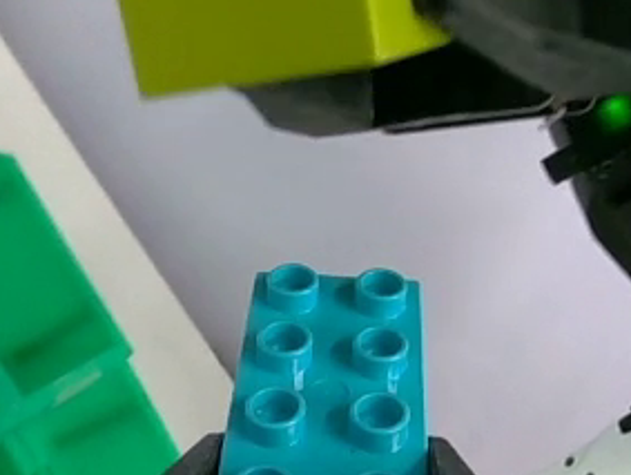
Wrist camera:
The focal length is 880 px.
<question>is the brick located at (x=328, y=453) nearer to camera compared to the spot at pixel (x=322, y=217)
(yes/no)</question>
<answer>yes</answer>
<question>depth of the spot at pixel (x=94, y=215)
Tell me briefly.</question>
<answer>The spot at pixel (x=94, y=215) sits about 757 mm away.</answer>
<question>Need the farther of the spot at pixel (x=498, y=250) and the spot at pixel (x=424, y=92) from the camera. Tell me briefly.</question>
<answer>The farther one is the spot at pixel (x=498, y=250).</answer>
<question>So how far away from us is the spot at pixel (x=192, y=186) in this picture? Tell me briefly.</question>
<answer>I'd say 807 mm.</answer>
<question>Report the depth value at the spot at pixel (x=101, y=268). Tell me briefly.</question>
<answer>About 725 mm.</answer>
